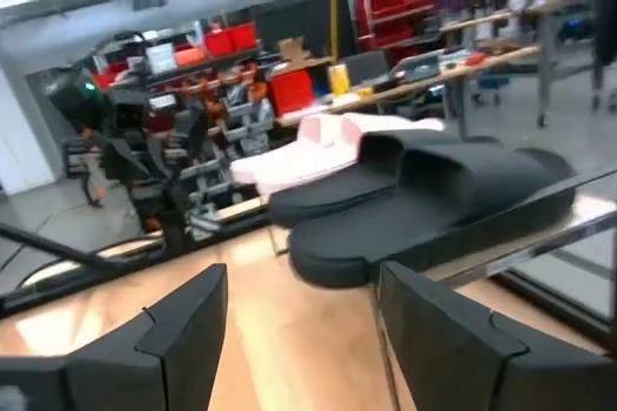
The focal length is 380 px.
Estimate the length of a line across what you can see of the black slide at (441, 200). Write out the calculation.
Physical size ≈ 21.5 cm
Edge pixels: (290, 253), (562, 158)
Size in pixels = √((562 - 290)² + (253 - 158)²) = 288 px
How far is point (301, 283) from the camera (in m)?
0.550
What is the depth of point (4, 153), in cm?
488.9
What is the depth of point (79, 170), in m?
0.522
